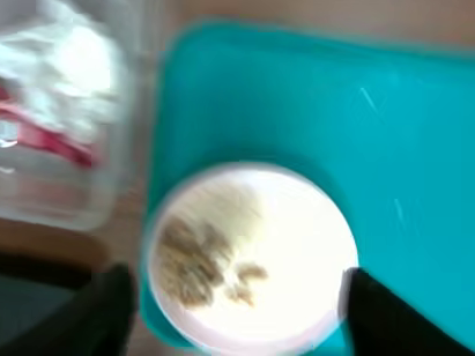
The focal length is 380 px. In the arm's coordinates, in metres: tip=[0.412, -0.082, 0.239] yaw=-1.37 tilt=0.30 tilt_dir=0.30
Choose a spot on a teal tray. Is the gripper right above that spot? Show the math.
Teal tray: pixel (448, 141)
Spot straight below the gripper: (247, 143)
Gap right in the image ≈ 0.176 m
Gap up in the image ≈ 0.005 m
Image right, in the arm's axes = (cos(yaw), sin(yaw)) = (cos(-1.37), sin(-1.37)) = (0.199, -0.980)
Image up, in the arm's axes = (-sin(yaw), cos(yaw)) = (0.980, 0.199)
Move = gap right · image right + gap up · image up = 0.176 · (0.199, -0.980) + 0.005 · (0.980, 0.199) = (0.040, -0.171) m
Goal = tip + move = (0.412, -0.082) + (0.040, -0.171) = (0.452, -0.253) m
Length of the move = √(0.040² + (-0.171)²) = 0.176 m
Lined up (within 0.02 m)? 0.176 ≥ 0.02, so no
